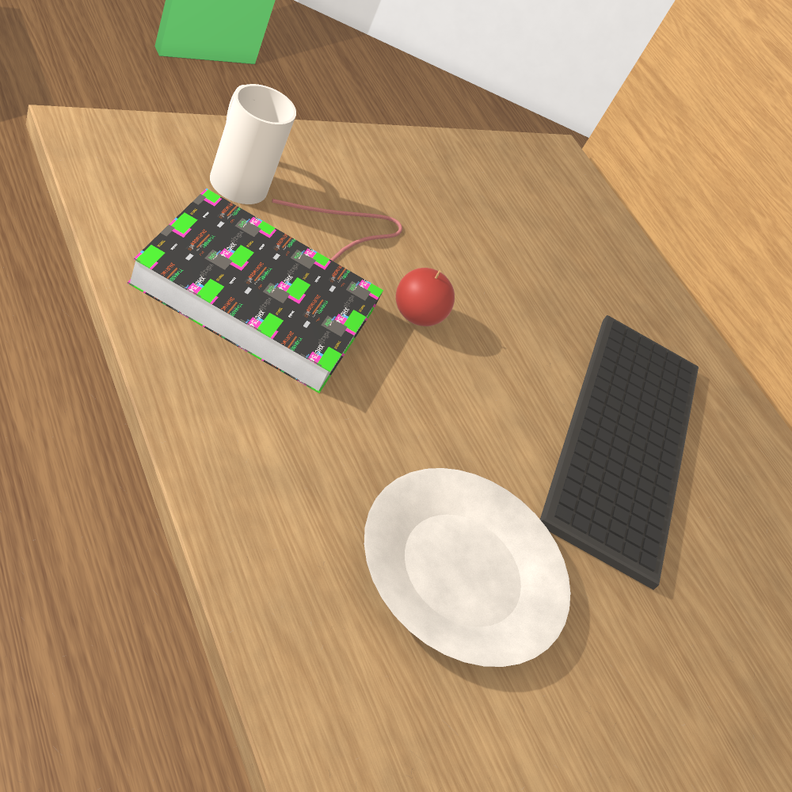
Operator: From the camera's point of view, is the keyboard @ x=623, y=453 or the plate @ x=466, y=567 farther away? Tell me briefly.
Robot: The keyboard, it's more distant.
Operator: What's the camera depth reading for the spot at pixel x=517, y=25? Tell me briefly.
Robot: Looks like 3231 mm.
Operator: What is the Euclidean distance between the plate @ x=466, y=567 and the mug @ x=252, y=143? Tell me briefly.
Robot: 499 mm or so.
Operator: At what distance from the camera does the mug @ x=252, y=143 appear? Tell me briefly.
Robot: About 1067 mm from the camera.
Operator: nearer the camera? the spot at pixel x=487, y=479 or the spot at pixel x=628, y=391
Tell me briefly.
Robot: I'd say the spot at pixel x=487, y=479.
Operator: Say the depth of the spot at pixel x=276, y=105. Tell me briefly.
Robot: The camera is 1101 mm from the spot at pixel x=276, y=105.
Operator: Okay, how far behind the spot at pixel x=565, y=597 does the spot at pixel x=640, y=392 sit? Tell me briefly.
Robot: Close to 235 mm.
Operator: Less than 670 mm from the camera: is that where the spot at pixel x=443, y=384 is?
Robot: no
